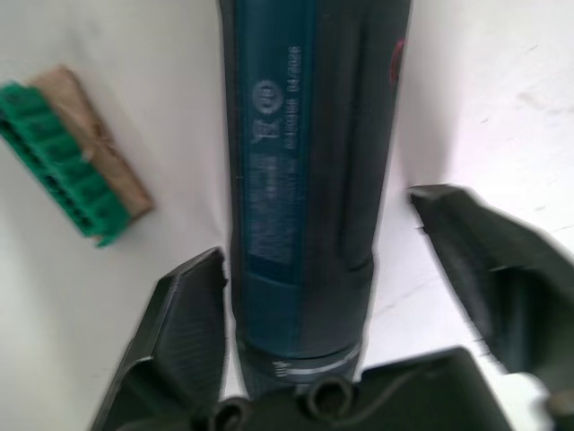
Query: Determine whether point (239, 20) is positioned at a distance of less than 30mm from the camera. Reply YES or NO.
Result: NO
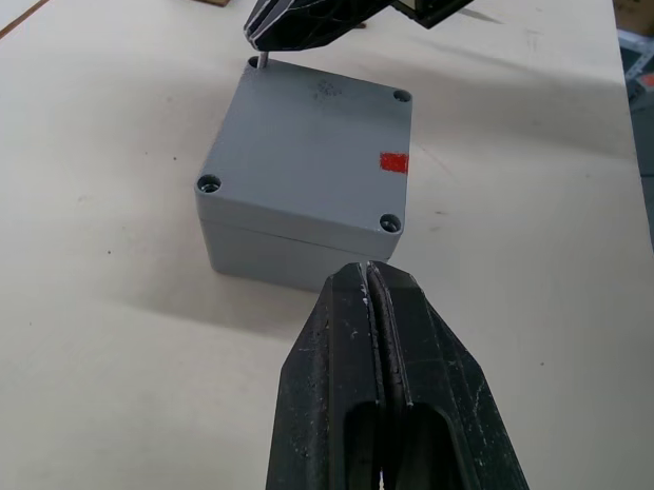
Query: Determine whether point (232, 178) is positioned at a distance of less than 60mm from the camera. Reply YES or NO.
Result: NO
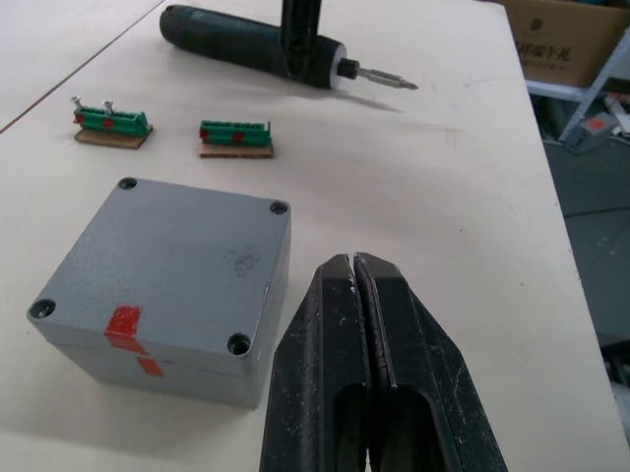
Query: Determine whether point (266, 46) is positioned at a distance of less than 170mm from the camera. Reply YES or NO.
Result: NO
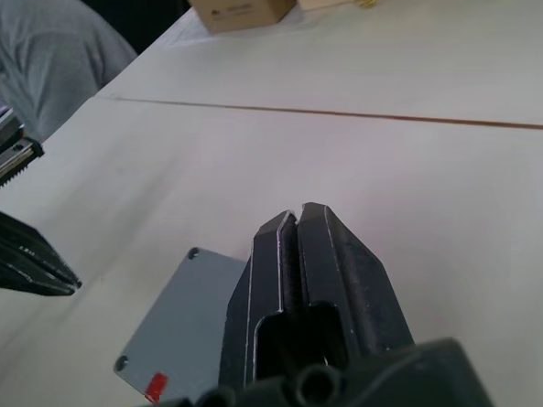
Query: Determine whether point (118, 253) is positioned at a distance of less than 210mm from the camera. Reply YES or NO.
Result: NO
